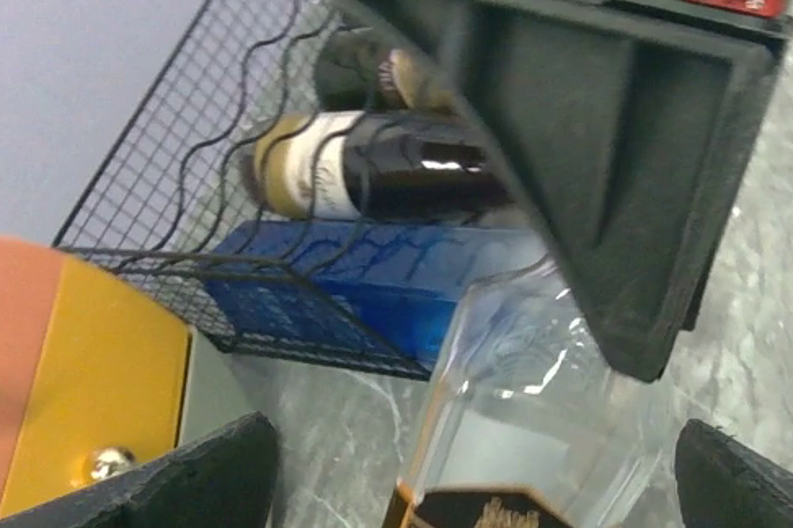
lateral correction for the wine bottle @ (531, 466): 1.3 centimetres right
